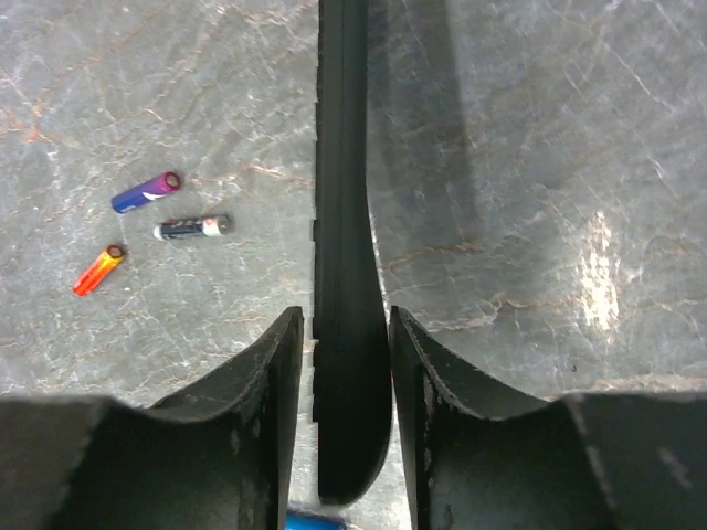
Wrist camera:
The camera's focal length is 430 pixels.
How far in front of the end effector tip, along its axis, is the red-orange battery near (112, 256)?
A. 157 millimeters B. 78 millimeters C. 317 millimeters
B
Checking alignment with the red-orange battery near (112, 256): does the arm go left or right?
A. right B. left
B
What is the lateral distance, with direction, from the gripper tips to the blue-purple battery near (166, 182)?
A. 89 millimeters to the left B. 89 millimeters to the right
A
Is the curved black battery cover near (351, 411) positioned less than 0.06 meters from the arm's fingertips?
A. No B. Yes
B
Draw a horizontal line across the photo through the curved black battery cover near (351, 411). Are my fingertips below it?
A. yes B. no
B
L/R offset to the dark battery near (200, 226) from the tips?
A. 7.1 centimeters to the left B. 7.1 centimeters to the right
A
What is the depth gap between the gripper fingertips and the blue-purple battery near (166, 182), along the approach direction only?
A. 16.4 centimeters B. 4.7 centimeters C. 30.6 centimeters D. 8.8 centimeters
D
